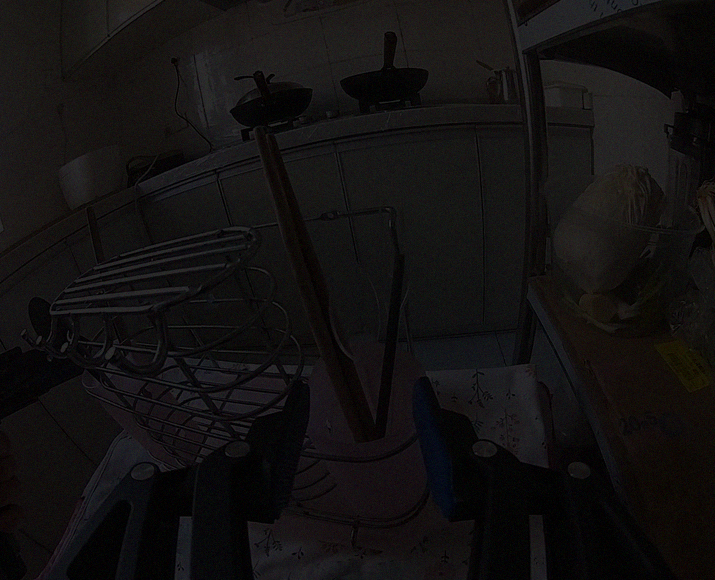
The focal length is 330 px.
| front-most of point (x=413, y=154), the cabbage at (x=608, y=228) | the cabbage at (x=608, y=228) |
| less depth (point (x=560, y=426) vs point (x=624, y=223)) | point (x=624, y=223) |
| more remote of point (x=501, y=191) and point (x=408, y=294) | point (x=408, y=294) |
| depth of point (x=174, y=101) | 131.3 centimeters |
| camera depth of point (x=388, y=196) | 91.4 centimeters |
